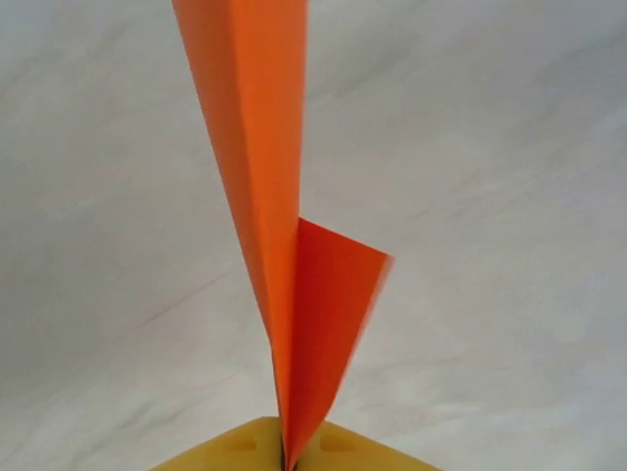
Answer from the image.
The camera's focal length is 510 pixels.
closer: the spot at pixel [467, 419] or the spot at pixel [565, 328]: The spot at pixel [467, 419].
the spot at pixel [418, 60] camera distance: 0.413 meters.
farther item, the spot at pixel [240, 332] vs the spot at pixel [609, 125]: The spot at pixel [609, 125].
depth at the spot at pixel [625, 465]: 0.341 meters.
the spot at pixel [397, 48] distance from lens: 0.410 meters.
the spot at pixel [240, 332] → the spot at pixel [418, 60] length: 0.260 meters.
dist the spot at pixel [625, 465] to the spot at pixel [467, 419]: 0.120 meters.
